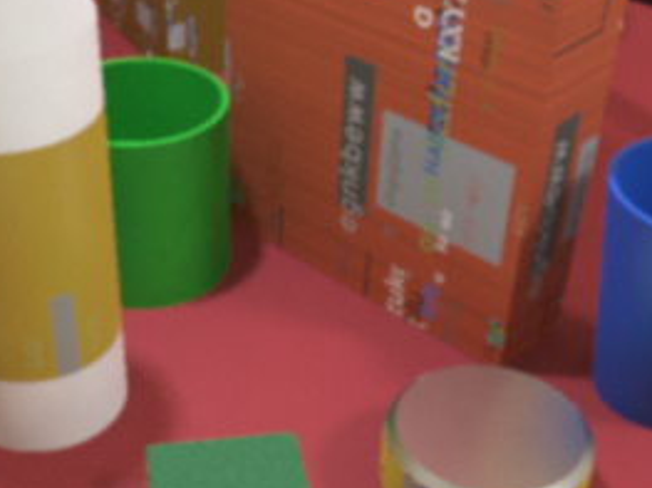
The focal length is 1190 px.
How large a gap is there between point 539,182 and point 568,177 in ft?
0.086

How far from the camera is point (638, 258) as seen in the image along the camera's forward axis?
0.491m

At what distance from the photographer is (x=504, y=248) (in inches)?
21.00

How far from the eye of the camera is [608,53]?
511mm

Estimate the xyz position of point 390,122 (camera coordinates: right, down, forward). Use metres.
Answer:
(0.029, -0.055, 0.551)

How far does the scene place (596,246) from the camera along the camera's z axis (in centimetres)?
66.0

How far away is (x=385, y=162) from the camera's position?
0.563 metres

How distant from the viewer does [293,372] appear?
0.561m

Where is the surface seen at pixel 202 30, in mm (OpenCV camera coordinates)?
(-83, -141, 794)

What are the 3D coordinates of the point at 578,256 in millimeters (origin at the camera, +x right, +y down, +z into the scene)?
(136, 7, 651)

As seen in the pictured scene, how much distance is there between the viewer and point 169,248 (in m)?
0.579

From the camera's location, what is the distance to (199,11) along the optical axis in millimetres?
785

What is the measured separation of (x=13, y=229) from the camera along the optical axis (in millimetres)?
443
